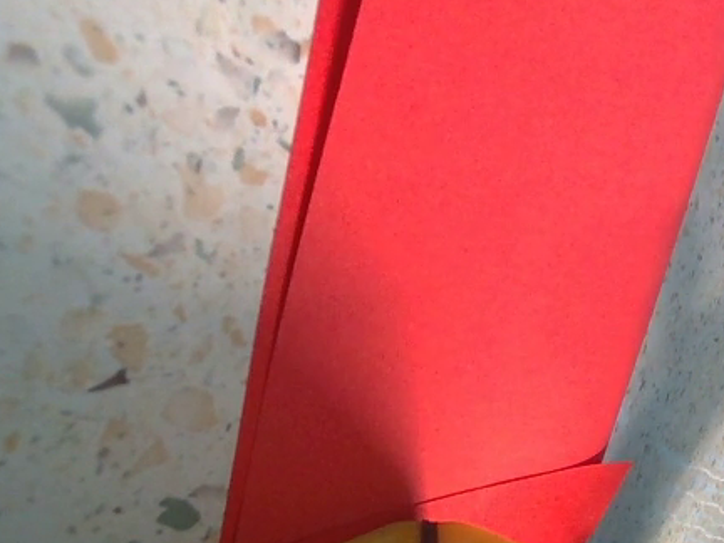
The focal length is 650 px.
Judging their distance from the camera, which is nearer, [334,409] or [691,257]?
[334,409]

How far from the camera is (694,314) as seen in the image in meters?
0.177

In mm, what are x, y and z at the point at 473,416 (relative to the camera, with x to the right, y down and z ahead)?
(16, 21, 91)

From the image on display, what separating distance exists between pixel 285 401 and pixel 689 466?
8.10 inches

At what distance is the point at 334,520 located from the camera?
77mm

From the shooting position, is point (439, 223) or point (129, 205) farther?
point (439, 223)

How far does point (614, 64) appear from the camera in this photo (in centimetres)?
9.5

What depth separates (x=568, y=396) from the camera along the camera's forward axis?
0.365ft

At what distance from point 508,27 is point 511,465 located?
0.066 m

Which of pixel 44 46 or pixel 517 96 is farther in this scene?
pixel 517 96

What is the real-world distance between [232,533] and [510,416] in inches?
1.90

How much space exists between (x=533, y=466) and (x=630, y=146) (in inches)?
2.22

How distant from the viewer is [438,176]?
73mm

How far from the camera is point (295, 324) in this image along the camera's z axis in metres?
0.065

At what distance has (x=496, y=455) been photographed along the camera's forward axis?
9.9 centimetres

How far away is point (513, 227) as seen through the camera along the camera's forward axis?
0.281 ft

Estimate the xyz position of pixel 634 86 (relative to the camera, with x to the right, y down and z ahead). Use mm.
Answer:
(43, -29, 101)

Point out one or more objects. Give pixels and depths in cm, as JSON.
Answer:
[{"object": "paper", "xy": [505, 220], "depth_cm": 8.4}]
